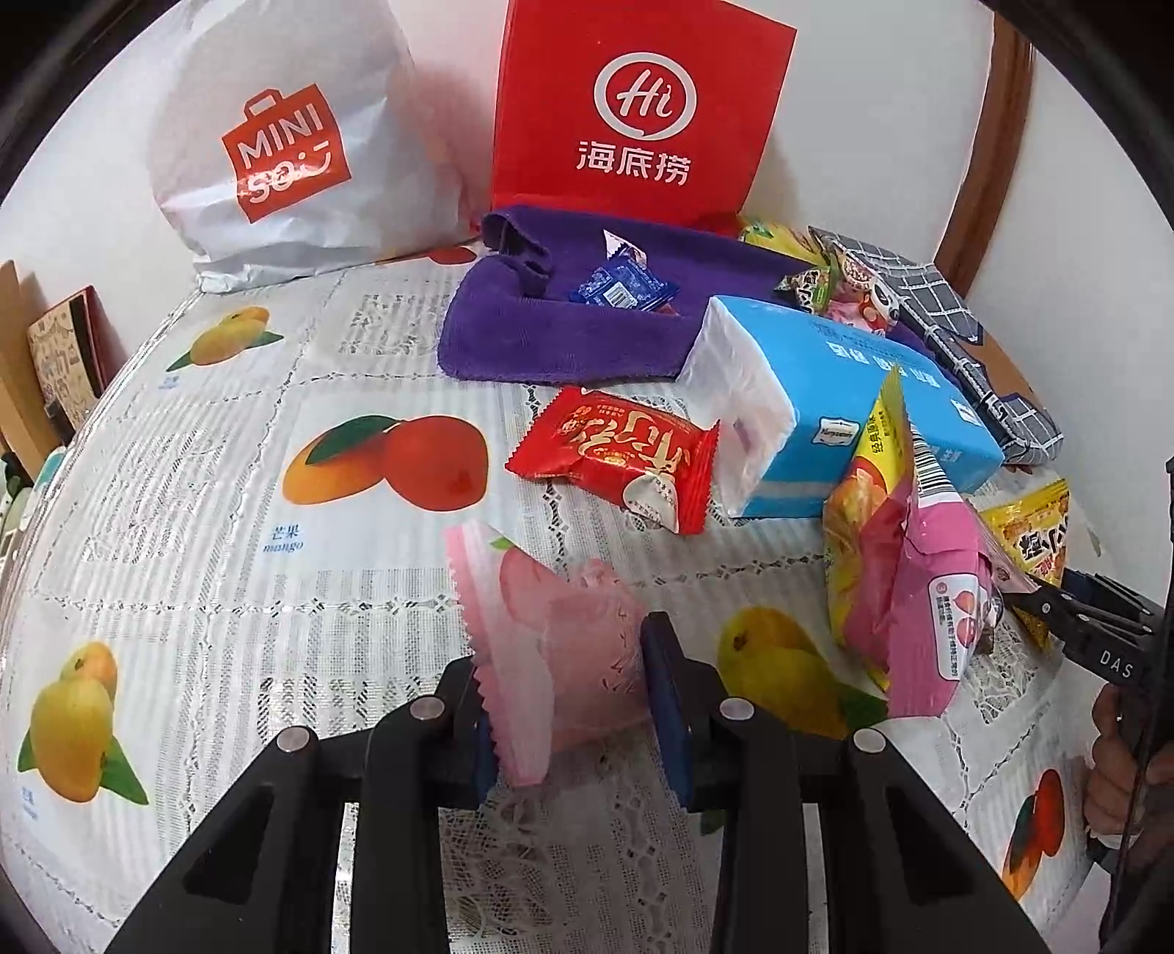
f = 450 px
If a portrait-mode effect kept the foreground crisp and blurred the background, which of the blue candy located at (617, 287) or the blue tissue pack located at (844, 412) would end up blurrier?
the blue candy
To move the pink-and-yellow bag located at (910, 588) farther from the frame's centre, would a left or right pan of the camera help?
left
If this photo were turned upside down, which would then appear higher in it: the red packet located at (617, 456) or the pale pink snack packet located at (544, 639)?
the pale pink snack packet
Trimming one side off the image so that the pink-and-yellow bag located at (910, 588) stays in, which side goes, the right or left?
left
